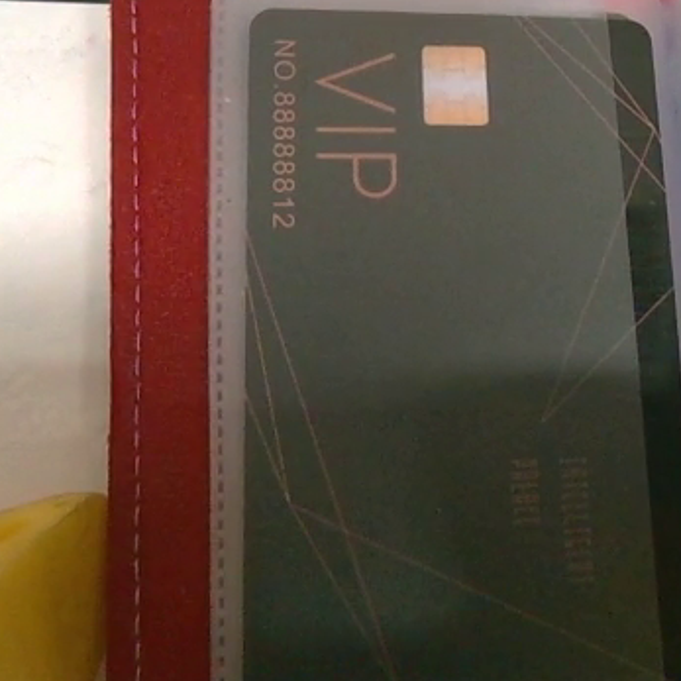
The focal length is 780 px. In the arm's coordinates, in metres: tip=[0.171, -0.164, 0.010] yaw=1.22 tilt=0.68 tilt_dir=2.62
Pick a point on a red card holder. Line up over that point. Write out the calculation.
Red card holder: at (165, 369)
Going straight down, the gripper lands at: (451, 536)
Error right in the picture ≈ -0.035 m
Error up in the picture ≈ 0.020 m
Picture right, in the arm's axes = (cos(yaw), sin(yaw)) = (cos(1.22), sin(1.22)) = (0.344, 0.939)
Picture up, in the arm's axes = (-sin(yaw), cos(yaw)) = (-0.939, 0.344)
Move = error right · picture right + error up · picture up = -0.035 · (0.344, 0.939) + 0.020 · (-0.939, 0.344) = (-0.031, -0.026) m
New position = tip + move = (0.171, -0.164) + (-0.031, -0.026) = (0.140, -0.190) m
Distance to move = √((-0.031)² + (-0.026)²) = 0.040 m
Lined up already (within 0.02 m)? 0.040 ≥ 0.02, so no
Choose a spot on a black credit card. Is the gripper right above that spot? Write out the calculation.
Black credit card: at (444, 369)
Going straight down, the gripper lands at: (451, 536)
Error right in the picture ≈ -0.002 m
Error up in the picture ≈ 0.020 m
Picture right, in the arm's axes = (cos(yaw), sin(yaw)) = (cos(1.22), sin(1.22)) = (0.344, 0.939)
Picture up, in the arm's axes = (-sin(yaw), cos(yaw)) = (-0.939, 0.344)
Move = error right · picture right + error up · picture up = -0.002 · (0.344, 0.939) + 0.020 · (-0.939, 0.344) = (-0.019, 0.005) m
New position = tip + move = (0.171, -0.164) + (-0.019, 0.005) = (0.152, -0.159) m
Distance to move = √((-0.019)² + 0.005²) = 0.01965 m
Lined up (within 0.02 m)? 0.01965 < 0.02, so yes
